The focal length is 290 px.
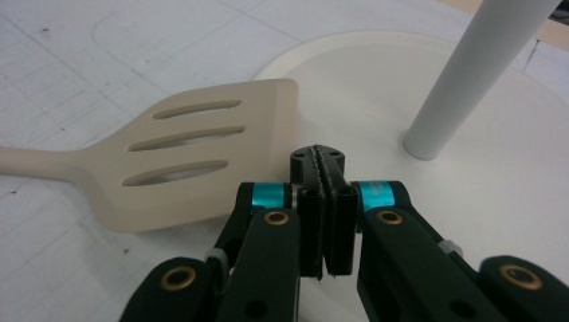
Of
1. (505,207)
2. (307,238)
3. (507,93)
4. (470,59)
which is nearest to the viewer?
(307,238)

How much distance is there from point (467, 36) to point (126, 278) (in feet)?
0.532

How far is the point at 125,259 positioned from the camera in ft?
0.413

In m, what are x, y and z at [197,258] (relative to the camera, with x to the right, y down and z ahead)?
(-0.038, 0.043, 0.127)

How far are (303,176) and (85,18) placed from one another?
24.1cm

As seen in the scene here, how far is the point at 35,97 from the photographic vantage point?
0.177 m

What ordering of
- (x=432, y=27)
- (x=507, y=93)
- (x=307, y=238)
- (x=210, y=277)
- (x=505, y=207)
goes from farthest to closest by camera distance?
(x=432, y=27) > (x=507, y=93) > (x=505, y=207) > (x=307, y=238) > (x=210, y=277)

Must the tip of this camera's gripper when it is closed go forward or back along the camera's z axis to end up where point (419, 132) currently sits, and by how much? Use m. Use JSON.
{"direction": "forward", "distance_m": 0.029}

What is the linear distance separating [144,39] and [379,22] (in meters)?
0.184

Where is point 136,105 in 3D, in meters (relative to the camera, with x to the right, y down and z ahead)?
(-0.090, -0.034, 0.176)

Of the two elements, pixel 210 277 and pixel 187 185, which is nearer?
pixel 210 277

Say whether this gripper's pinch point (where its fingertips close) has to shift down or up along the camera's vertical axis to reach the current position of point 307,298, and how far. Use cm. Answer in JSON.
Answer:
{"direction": "down", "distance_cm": 4.6}

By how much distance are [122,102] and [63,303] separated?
11.2 cm

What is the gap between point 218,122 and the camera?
13.5 centimetres

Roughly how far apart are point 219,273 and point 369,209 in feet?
0.130

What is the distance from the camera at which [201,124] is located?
0.444ft

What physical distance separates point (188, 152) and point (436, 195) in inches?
4.50

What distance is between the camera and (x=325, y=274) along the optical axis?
0.108 metres

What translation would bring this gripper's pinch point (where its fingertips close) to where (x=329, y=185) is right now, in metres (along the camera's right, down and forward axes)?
(0.004, 0.001, -0.030)

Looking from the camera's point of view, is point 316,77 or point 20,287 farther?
point 316,77

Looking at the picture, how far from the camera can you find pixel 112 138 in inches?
5.87

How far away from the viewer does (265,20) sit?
232mm

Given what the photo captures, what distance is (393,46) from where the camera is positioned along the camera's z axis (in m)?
0.200

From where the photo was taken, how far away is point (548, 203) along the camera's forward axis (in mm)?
137

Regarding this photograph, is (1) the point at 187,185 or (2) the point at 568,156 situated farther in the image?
(2) the point at 568,156

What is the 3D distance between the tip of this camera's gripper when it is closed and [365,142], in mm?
55

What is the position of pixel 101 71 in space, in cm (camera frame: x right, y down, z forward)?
(-12.1, -5.9, 19.2)
